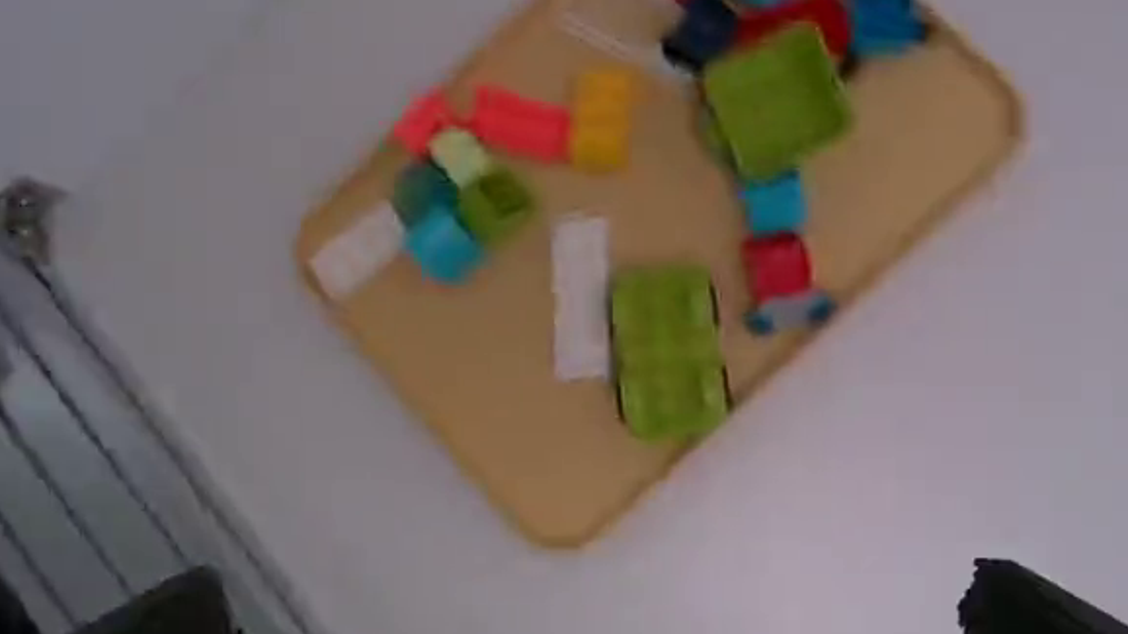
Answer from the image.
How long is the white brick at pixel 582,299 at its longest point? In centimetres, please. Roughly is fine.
Estimated 10 centimeters.
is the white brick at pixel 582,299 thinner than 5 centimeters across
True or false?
true
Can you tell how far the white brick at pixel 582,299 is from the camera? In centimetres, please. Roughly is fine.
I'd say 45 centimeters.
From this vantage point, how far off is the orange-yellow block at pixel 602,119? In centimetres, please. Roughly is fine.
Its depth is about 44 centimeters.
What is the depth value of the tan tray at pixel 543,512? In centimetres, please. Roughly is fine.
Its depth is about 45 centimeters.
